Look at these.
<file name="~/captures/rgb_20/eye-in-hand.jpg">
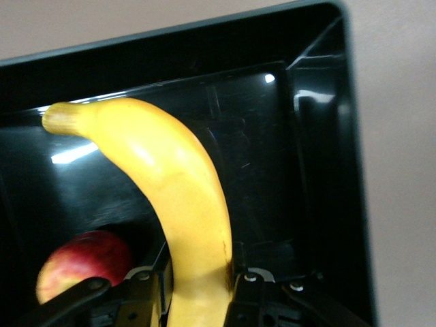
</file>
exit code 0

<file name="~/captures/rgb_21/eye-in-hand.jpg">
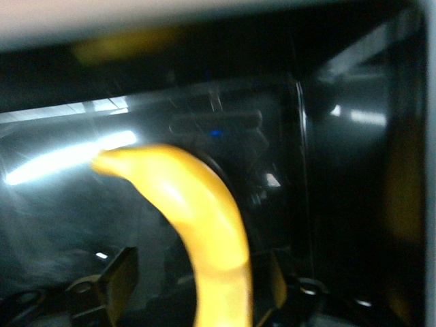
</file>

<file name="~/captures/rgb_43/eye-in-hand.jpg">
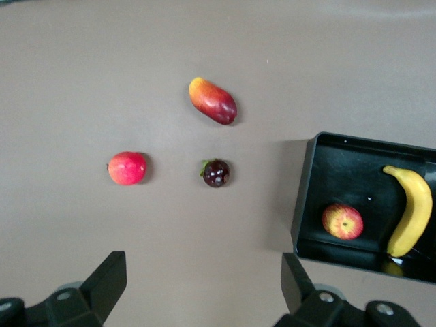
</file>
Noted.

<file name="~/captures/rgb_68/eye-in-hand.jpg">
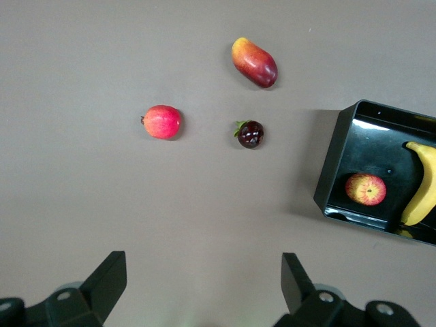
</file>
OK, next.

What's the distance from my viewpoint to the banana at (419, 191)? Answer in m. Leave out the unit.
0.595
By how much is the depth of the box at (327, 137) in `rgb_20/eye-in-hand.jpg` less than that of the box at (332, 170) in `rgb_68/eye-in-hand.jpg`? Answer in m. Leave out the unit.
0.331
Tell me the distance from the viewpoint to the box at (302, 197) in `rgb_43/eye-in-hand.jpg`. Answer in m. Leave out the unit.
0.501
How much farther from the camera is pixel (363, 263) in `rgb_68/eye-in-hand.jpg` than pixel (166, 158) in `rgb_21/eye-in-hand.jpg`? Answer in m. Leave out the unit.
0.497
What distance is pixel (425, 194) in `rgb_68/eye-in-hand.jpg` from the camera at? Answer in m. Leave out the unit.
0.575
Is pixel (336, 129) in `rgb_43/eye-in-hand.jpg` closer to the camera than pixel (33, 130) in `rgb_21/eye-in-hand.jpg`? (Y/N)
N.
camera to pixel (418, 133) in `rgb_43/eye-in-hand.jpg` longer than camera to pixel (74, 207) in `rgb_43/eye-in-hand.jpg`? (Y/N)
N.
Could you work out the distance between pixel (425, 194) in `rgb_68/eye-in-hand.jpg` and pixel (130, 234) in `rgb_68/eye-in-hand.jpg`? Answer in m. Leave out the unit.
0.691
